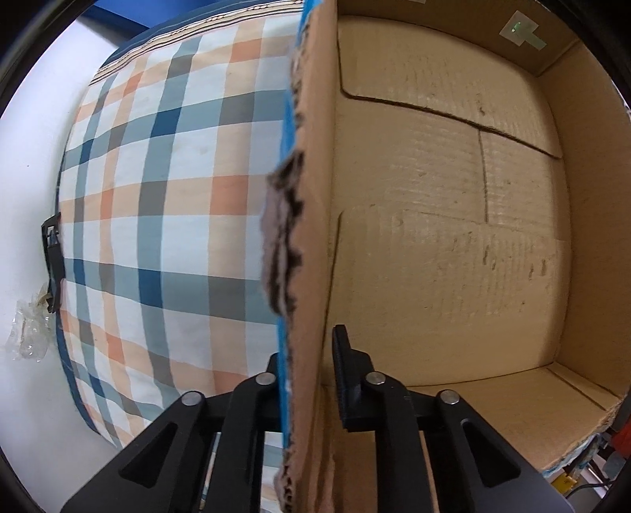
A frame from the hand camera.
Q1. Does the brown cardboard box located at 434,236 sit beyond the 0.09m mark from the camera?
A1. Yes

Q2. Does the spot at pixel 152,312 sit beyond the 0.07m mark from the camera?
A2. Yes

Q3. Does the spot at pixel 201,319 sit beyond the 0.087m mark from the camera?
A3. Yes

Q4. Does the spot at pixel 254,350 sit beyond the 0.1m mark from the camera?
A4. Yes

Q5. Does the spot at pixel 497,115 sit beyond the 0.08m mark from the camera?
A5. Yes

